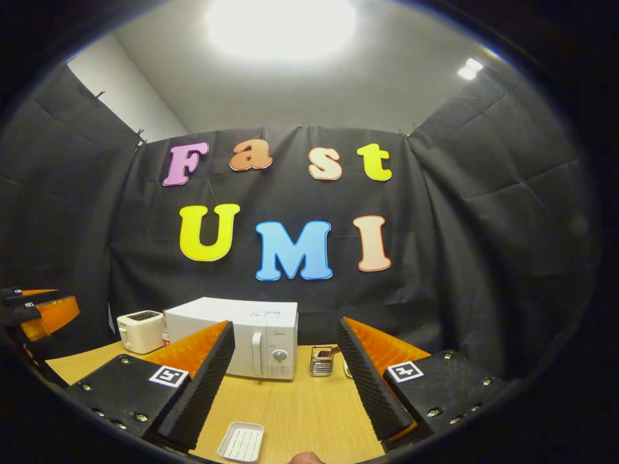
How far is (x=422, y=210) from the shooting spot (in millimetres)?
974

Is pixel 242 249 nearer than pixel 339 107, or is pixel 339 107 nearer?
pixel 242 249

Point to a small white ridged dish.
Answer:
(241, 442)

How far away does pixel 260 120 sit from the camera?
88.05 inches

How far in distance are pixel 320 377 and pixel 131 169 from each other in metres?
1.599

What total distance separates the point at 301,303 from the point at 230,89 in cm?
250.6

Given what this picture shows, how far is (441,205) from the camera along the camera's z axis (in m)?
0.895

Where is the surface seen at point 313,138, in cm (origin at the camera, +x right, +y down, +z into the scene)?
(3.6, -62.8, 110.6)

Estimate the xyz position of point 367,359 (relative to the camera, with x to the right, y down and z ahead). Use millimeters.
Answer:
(34, 77, 88)

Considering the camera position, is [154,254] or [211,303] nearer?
[211,303]

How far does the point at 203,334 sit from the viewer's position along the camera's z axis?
11.0cm

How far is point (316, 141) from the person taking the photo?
1100mm

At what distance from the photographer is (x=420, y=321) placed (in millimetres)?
824

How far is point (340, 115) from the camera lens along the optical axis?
2.146 m

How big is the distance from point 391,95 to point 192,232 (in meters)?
2.489

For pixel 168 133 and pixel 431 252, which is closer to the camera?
pixel 431 252

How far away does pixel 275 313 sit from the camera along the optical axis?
601 millimetres

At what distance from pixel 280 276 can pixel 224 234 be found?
1.124 ft
